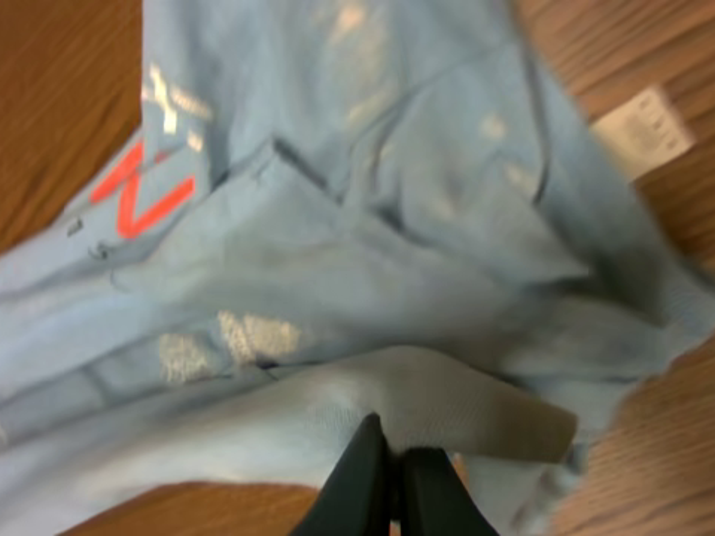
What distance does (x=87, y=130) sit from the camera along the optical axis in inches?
10.43

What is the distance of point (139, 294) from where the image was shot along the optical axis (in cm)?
24.6

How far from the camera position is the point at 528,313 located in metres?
0.186

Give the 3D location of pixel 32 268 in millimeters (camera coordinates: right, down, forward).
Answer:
(-176, 0, 275)

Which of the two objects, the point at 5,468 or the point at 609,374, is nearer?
the point at 609,374

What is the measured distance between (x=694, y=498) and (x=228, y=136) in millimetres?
245

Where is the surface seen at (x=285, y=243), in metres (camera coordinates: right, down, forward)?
(-0.031, -0.011, 0.215)

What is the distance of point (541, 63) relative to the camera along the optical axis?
0.174 metres

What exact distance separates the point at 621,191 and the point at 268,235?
14.4 cm

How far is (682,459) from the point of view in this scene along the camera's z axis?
184mm

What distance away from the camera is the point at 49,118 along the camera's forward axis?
0.273m

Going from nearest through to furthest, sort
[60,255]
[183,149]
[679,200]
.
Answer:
[679,200], [183,149], [60,255]

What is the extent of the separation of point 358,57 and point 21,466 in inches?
12.48

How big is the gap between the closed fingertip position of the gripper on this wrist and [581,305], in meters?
0.115

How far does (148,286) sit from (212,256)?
4.1cm

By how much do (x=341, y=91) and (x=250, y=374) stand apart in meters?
0.140

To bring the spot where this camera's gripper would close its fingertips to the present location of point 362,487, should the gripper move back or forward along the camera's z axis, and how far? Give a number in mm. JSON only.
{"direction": "back", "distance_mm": 30}

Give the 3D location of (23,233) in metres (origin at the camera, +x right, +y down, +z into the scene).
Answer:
(-0.198, -0.021, 0.300)

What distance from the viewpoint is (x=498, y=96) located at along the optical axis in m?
0.176

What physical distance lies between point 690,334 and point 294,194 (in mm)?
164

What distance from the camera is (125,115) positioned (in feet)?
0.830

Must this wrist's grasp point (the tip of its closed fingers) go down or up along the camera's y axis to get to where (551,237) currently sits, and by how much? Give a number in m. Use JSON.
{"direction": "up", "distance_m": 0.046}

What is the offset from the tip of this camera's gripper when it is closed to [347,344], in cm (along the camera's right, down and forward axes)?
(-1.1, 0.0, 12.4)

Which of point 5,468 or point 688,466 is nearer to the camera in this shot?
point 688,466

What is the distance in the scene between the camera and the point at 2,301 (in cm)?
28.6

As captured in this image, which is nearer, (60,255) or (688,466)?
(688,466)

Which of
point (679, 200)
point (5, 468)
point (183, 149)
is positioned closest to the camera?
point (679, 200)
